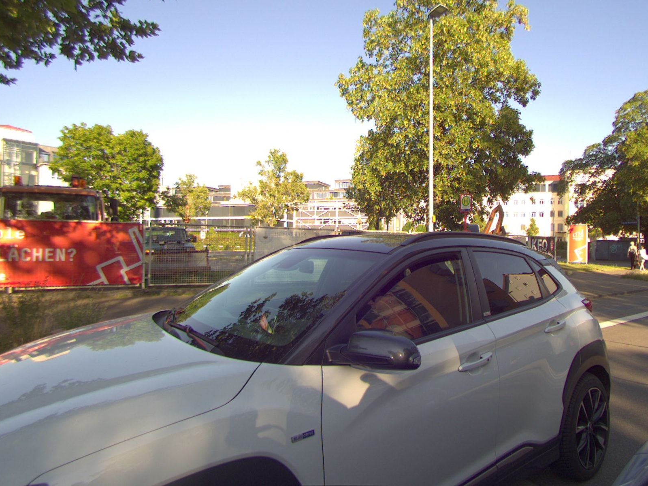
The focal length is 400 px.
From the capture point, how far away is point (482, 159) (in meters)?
17.9

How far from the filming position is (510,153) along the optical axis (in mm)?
15766

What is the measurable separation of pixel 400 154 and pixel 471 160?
401 cm

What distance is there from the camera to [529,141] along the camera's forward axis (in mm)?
14911

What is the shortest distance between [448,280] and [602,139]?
145 ft

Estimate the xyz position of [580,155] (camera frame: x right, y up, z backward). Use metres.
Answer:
(25.40, 8.31, -38.66)

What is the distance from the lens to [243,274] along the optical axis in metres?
2.65

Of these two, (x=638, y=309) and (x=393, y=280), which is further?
(x=638, y=309)

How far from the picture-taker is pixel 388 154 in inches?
634

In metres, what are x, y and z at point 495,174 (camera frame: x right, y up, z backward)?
(7.62, 2.92, -17.49)

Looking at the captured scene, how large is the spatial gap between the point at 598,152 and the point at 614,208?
328 inches

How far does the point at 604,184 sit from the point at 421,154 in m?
34.0

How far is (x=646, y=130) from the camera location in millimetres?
19979

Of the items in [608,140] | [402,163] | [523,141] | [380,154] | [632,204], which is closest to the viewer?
[523,141]

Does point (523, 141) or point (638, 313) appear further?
point (523, 141)

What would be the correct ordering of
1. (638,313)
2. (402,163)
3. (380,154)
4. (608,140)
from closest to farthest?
(638,313) → (380,154) → (402,163) → (608,140)

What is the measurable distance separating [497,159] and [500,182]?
2619mm

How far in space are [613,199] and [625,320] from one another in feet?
125

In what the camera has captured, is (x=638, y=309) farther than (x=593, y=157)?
No

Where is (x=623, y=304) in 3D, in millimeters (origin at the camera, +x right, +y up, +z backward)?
(7826, -1552, -10217)

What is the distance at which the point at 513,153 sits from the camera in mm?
15912

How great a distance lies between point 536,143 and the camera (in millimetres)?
14842

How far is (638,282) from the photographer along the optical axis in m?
15.6
